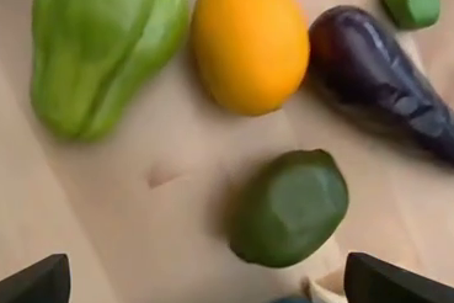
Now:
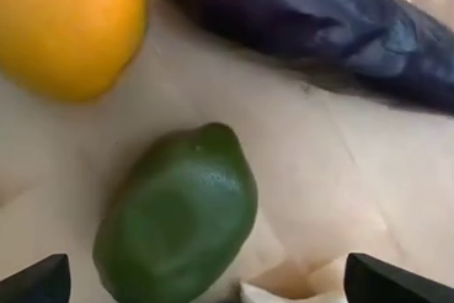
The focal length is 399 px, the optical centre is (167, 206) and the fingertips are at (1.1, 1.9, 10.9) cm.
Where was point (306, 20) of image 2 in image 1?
[393, 91]
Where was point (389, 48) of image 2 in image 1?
[435, 119]
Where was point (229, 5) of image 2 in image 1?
[349, 73]
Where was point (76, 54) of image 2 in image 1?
[276, 80]
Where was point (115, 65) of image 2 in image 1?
[286, 94]
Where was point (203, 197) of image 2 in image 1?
[321, 187]
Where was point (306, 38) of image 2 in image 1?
[390, 102]
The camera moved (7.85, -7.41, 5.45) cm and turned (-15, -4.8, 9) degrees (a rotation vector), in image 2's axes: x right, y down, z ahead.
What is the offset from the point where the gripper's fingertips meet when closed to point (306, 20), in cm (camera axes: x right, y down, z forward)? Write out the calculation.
Match in image 1: (393, 91)
Lens distortion: small
With the camera's turn undone = (393, 91) rotated by (15, 4.8, -9) degrees = (441, -91)
Shift in x = 441 - 306 = 135 px
Pixels from centre = 441 - 167 = 274 px
Depth = (focal length · move right - pixels from centre · move ahead) / shift = (399 · 7.85 - 274 · 5.45) / 135 = (3132.15 - 1493.3) / 135 = 1638.85 / 135 = 12.1 cm
Right of the camera = (x - centre x) · depth / focal length = (306 - 167) · 12.1 / 399 = 4.2 cm
Down from the camera = (y - centre y) · depth / focal length = (20 - 206) · 12.1 / 399 = -5.6 cm
From the fingertips = (right, down, depth) - fingertips = (4.2, -5.6, 12.1) - (1.1, 1.9, 10.9) = (3.1, -7.5, 1.2) cm
If I closed now, would that point be between the fingertips? no
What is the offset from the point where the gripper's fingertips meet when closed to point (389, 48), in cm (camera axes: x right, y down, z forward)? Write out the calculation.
Match in image 1: (435, 119)
Lens distortion: small
With the camera's turn undone = (435, 119) rotated by (15, 4.8, -9) degrees = (494, -64)
Shift in y = -64 - 48 = -112 px
Pixels from centre = -64 - 206 = -270 px
Depth = (focal length · move down - pixels from centre · move ahead) / shift = (399 · (-7.41) - (-270) · 5.45) / (-112) = (-2956.59 - (-1471.5)) / (-112) = -1485.09 / (-112) = 13.3 cm
Right of the camera = (x - centre x) · depth / focal length = (389 - 167) · 13.3 / 399 = 7.4 cm
Down from the camera = (y - centre y) · depth / focal length = (48 - 206) · 13.3 / 399 = -5.3 cm
From the fingertips = (right, down, depth) - fingertips = (7.4, -5.3, 13.3) - (1.1, 1.9, 10.9) = (6.3, -7.2, 2.4) cm
If I closed now, would that point be between the fingertips? no
